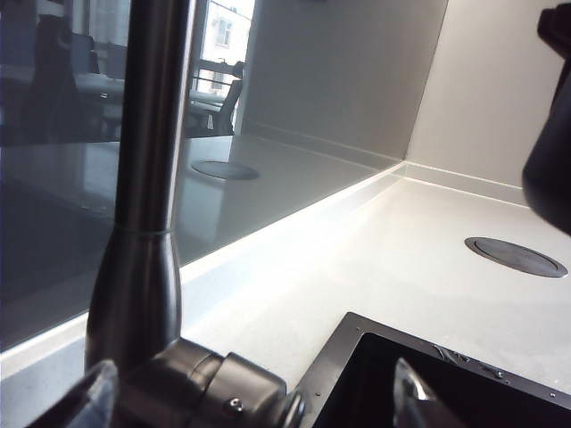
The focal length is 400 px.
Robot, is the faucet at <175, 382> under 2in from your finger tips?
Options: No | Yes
No
